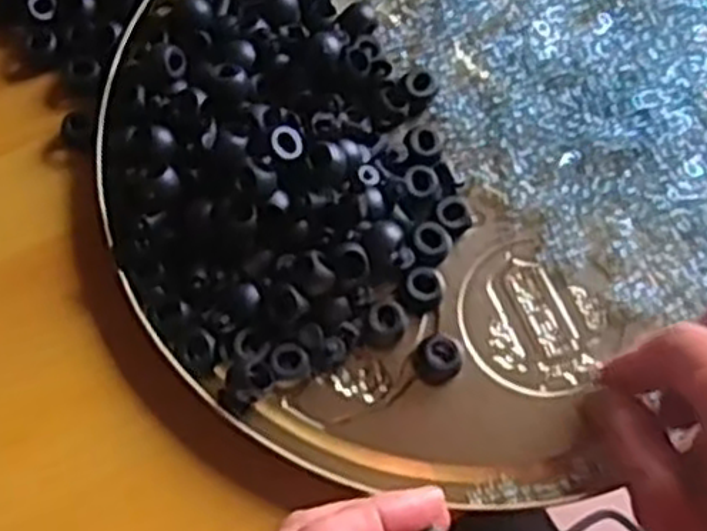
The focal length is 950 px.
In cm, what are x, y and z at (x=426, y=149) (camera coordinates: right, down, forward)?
(3.1, -4.9, 40.0)

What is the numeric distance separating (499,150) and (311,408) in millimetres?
136

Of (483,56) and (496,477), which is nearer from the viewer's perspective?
(496,477)

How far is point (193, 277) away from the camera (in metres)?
0.370

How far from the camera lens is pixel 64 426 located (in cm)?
37.1

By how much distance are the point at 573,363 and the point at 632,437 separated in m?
0.051

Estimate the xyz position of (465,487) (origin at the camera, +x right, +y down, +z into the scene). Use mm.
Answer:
(42, 83, 369)

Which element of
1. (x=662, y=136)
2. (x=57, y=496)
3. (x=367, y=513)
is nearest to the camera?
(x=367, y=513)

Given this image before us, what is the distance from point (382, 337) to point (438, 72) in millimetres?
121

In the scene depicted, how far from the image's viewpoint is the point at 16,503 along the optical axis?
1.193 ft

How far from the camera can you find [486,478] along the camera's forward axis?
0.372m

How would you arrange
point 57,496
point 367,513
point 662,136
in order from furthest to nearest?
1. point 662,136
2. point 57,496
3. point 367,513

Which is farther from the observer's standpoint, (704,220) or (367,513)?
(704,220)

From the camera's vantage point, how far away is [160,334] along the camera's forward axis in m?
0.368

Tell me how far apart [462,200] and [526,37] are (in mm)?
84

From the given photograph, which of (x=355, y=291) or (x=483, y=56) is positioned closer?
(x=355, y=291)

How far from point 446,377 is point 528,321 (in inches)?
1.57

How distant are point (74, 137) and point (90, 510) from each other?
0.497ft

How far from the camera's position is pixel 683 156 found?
0.408 metres

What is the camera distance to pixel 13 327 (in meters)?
0.380

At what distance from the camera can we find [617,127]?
408 millimetres

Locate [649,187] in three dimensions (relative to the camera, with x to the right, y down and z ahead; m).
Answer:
(0.123, -0.033, 0.404)

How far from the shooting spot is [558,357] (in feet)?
1.267
